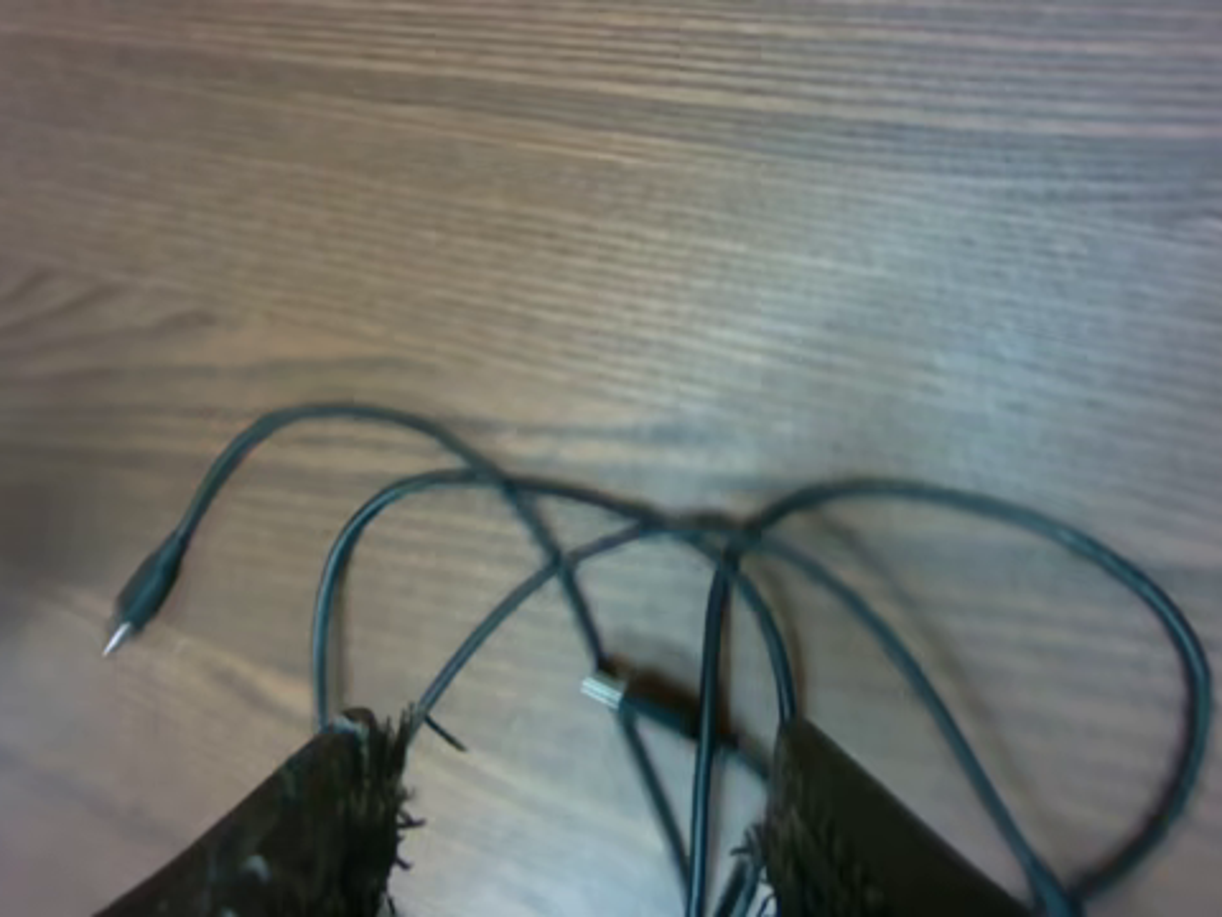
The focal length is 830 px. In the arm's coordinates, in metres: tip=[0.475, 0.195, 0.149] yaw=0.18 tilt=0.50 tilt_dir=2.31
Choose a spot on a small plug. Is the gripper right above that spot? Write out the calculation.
Small plug: pixel (148, 587)
Where the gripper would land: (739, 568)
Gap right in the image ≈ -0.214 m
Gap up in the image ≈ -0.018 m
Image right, in the arm's axes = (cos(yaw), sin(yaw)) = (cos(0.18), sin(0.18)) = (0.984, 0.179)
Image up, in the arm's axes = (-sin(yaw), cos(yaw)) = (-0.179, 0.984)
Move = gap right × image right + gap up × image up = -0.214 × (0.984, 0.179) + (-0.018) × (-0.179, 0.984) = (-0.207, -0.056) m
Goal = tip + move = (0.475, 0.195) + (-0.207, -0.056) = (0.268, 0.139) m
Distance to move = √((-0.207)² + (-0.056)²) = 0.214 m
Lined up (within 0.02 m)? 0.214 ≥ 0.02, so no
